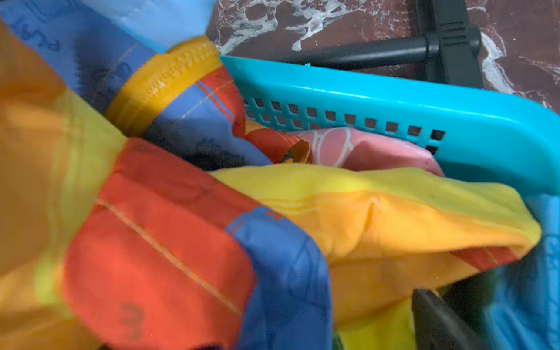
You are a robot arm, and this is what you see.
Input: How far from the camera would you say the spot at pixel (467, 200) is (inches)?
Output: 4.3 in.
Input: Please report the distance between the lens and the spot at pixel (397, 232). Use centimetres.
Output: 9.8 cm.
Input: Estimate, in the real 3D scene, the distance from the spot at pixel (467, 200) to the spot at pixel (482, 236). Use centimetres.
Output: 1.3 cm.
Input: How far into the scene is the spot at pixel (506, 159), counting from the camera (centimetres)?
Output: 12.8 cm.
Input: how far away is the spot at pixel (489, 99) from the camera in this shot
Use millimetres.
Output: 119 mm.
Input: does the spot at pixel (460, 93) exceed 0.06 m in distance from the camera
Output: Yes.
